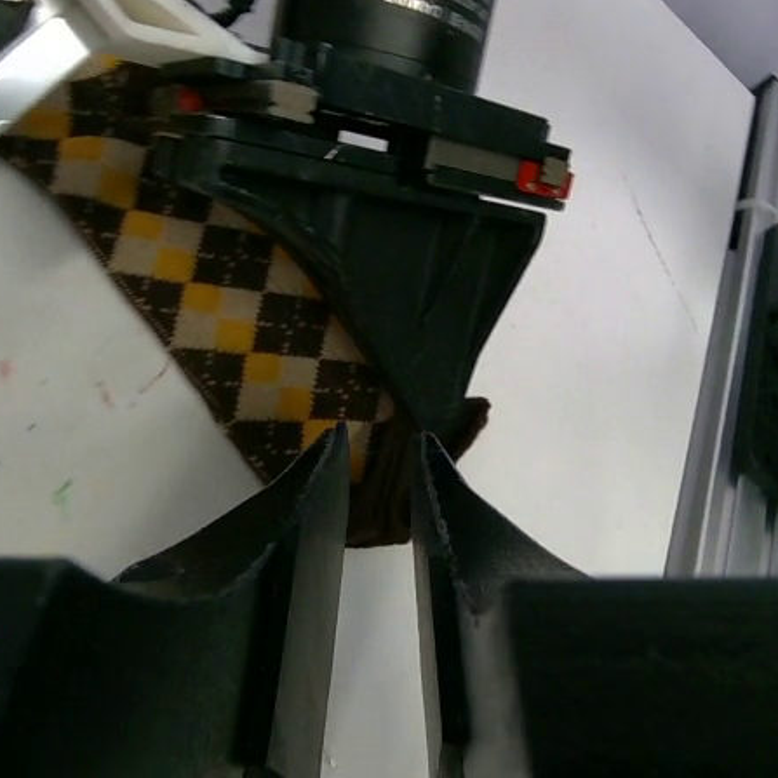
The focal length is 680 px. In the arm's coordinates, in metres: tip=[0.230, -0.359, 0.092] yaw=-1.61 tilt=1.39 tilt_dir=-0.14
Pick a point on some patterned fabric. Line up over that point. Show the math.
Patterned fabric: at (242, 321)
Spot straight below the gripper: (260, 524)
Offset right in the picture ≈ -0.016 m
Offset up in the picture ≈ 0.062 m
Picture right, in the arm's axes = (cos(yaw), sin(yaw)) = (cos(-1.61), sin(-1.61)) = (-0.039, -0.999)
Picture up, in the arm's axes = (-sin(yaw), cos(yaw)) = (0.999, -0.039)
Move = offset right × picture right + offset up × picture up = -0.016 × (-0.039, -0.999) + 0.062 × (0.999, -0.039) = (0.063, 0.014) m
New position = tip + move = (0.230, -0.359) + (0.063, 0.014) = (0.293, -0.345) m
Distance to move = √(0.063² + 0.014²) = 0.065 m
Already lined up (within 0.02 m)? 0.065 ≥ 0.02, so no
